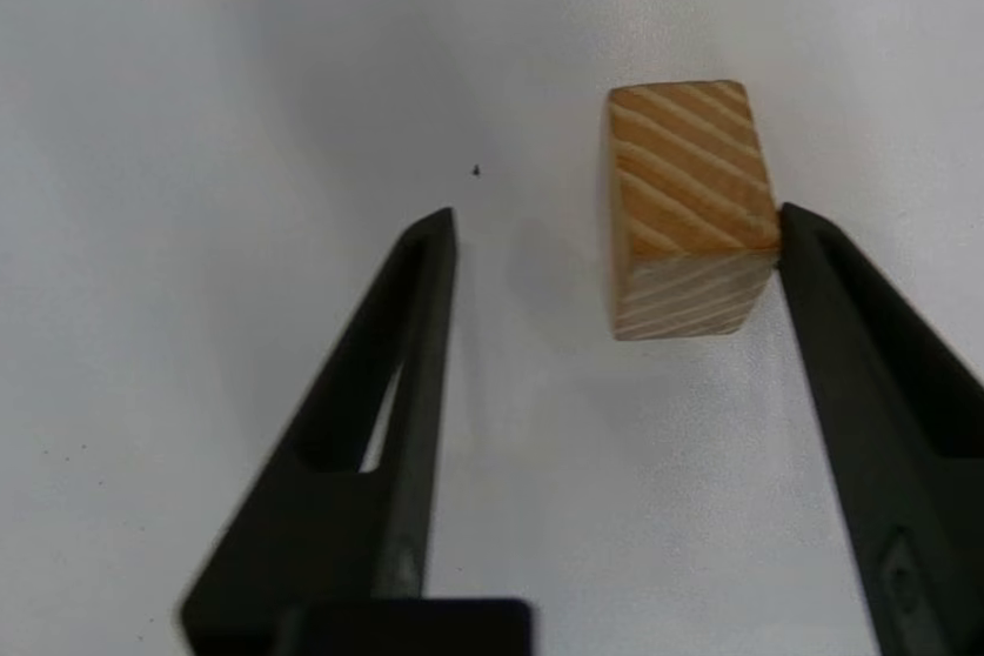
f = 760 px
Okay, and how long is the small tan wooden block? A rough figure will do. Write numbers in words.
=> Forty-eight millimetres.
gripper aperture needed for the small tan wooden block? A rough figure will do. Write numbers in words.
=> Twenty-six millimetres.
